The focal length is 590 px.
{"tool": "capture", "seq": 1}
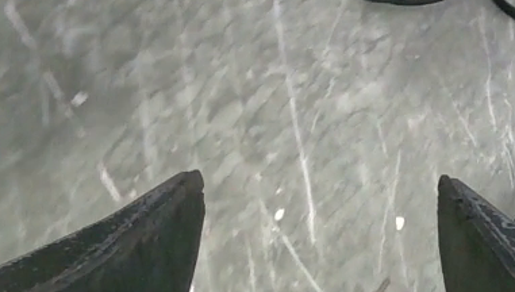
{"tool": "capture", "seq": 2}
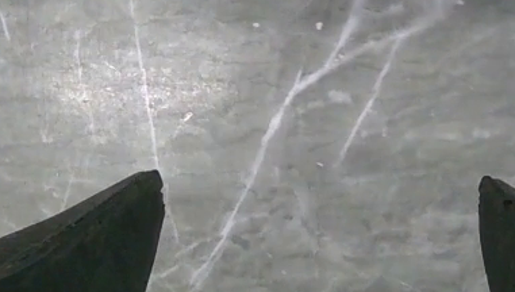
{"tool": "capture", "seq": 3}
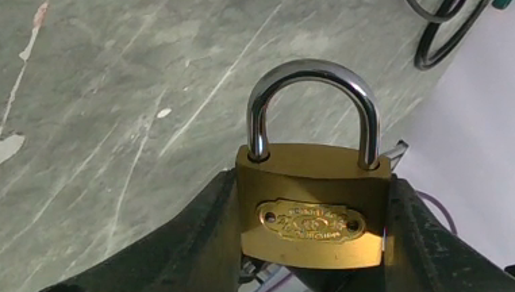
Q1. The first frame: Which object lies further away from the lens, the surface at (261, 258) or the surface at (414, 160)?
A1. The surface at (414, 160)

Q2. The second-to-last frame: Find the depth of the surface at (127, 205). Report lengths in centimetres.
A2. 13.0 cm

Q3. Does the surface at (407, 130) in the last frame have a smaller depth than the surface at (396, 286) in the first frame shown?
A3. No

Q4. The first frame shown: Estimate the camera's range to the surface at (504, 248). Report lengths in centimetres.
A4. 9.2 cm

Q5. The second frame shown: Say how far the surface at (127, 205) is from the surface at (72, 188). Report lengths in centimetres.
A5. 13.1 cm

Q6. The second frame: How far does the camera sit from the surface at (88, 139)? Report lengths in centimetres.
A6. 24.1 cm

